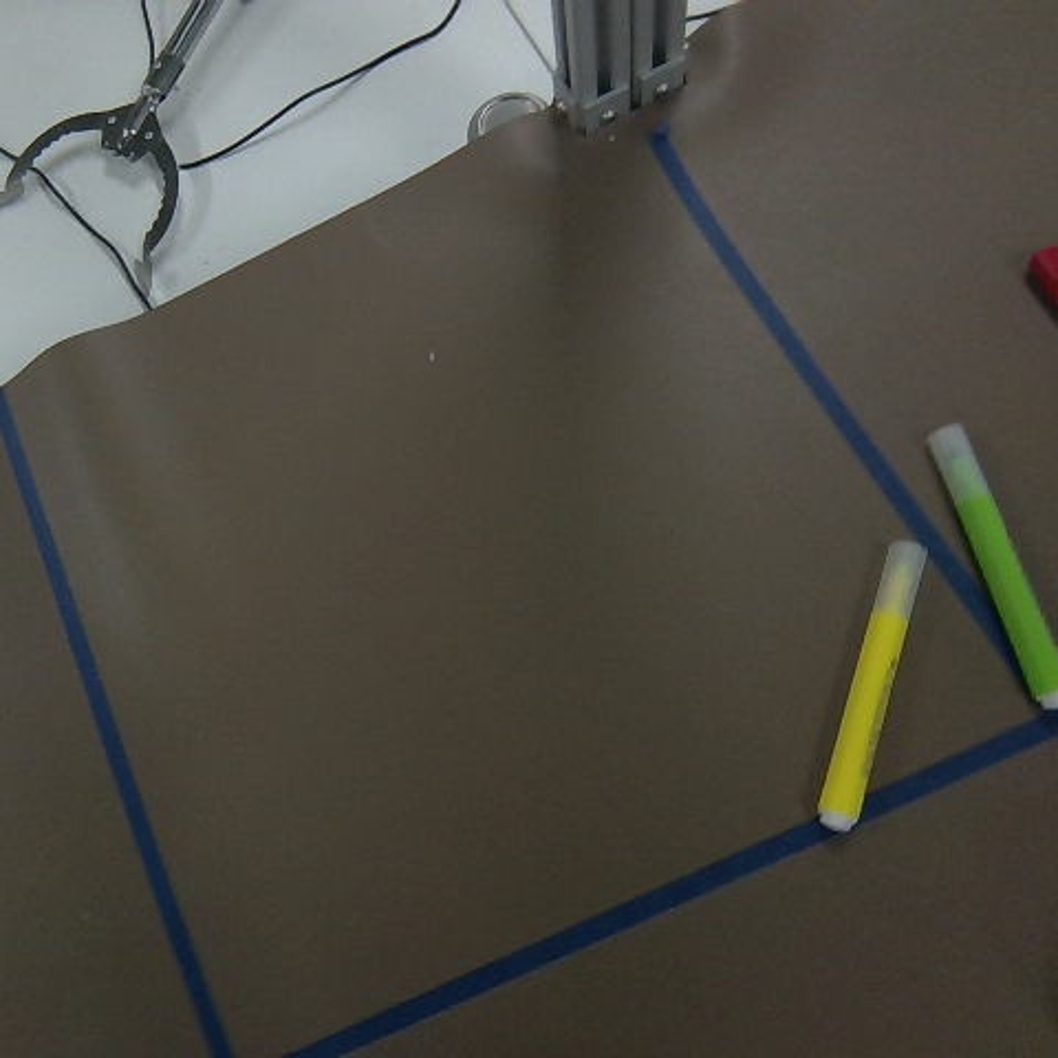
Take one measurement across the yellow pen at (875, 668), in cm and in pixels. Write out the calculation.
Real span: about 13.3 cm
Edges: (833, 830), (908, 542)
Apparent span = sqrt((908 - 833)^2 + (830 - 542)^2) = 298 px
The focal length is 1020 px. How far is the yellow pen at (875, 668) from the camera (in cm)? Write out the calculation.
Distance from the camera = focal length * real span / apparent span = 1020 * 13.3 / 298 = 45.5 cm
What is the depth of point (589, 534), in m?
0.498
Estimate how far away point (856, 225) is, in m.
0.503
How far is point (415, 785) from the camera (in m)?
0.489
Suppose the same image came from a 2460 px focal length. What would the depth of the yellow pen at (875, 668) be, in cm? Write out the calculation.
Distance from the camera = focal length * real span / apparent span = 2460 * 13.3 / 298 = 109.8 cm
